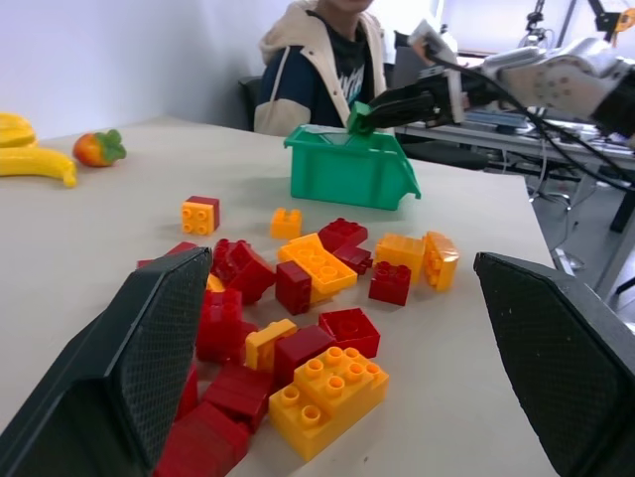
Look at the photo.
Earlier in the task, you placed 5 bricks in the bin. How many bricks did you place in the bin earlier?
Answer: You placed 5 bricks in the bin earlier.
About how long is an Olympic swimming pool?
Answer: An Olympic swimming pool is 50 metres long.
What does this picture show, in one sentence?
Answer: It shows a table with scattered toy bricks, a green bin, some fruit-shaped items, another robot arm and a seated person, seen from your wrist.
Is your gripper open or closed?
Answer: It is open.
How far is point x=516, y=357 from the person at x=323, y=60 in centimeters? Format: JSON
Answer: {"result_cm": 93.0}
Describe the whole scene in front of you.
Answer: A pile of red and yellow-orange toy bricks lies on a pale table between two dark gripper fingers. Behind it, another robot arm holds something green at a green plastic bin, with a person sitting beyond the table. A toy banana and a strawberry-like toy lie on the left.
